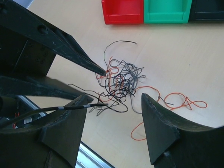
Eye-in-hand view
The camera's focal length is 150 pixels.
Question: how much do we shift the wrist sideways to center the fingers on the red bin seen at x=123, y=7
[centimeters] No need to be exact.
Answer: 2 to the right

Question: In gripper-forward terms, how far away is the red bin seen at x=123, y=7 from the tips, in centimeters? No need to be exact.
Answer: 41

